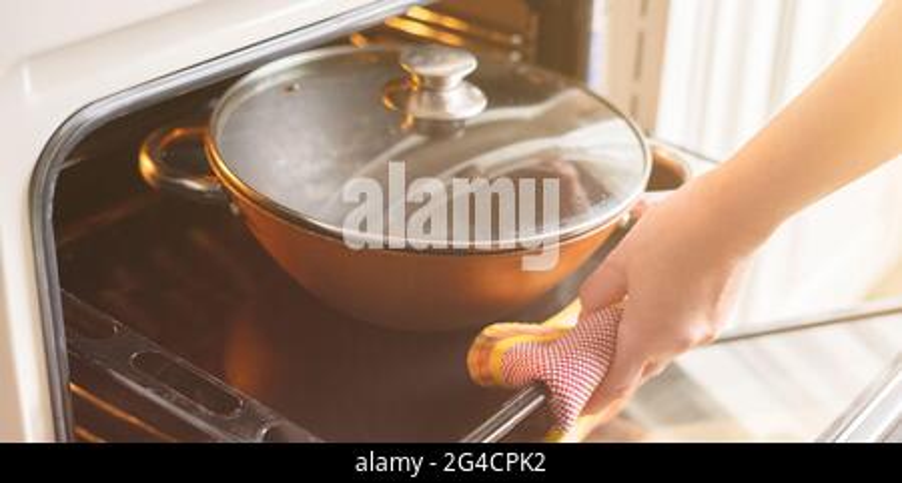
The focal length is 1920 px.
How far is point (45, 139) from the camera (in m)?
0.962
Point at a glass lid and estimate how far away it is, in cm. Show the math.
Position in the image: (427, 147)
Edge pixels: (211, 127), (648, 167)
Size in pixels = √((648 - 211)² + (167 - 127)²) = 439 px
Real size ≈ 28.5 cm
Depth = focal length × real size / size in pixels = 1920 × 28.5 / 439 = 124.6 cm
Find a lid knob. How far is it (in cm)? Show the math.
Position in the image: (439, 85)
Edge pixels: (401, 61), (484, 109)
Size in pixels = √((484 - 401)² + (109 - 61)²) = 96 px
Real size ≈ 6.3 cm
Depth = focal length × real size / size in pixels = 1920 × 6.3 / 96 = 126.0 cm
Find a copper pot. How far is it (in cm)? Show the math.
Position in the image: (441, 145)
Edge pixels: (141, 157), (678, 161)
Size in pixels = √((678 - 141)² + (161 - 157)²) = 537 px
Real size ≈ 34.6 cm
Depth = focal length × real size / size in pixels = 1920 × 34.6 / 537 = 123.7 cm
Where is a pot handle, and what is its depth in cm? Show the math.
Position in the image: (173, 173)
Edge pixels: (147, 137), (227, 201)
Size in pixels = √((227 - 147)² + (201 - 137)²) = 102 px
Real size ≈ 6.5 cm
Depth = focal length × real size / size in pixels = 1920 × 6.5 / 102 = 122.4 cm
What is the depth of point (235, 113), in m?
1.248
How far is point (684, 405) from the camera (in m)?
1.455
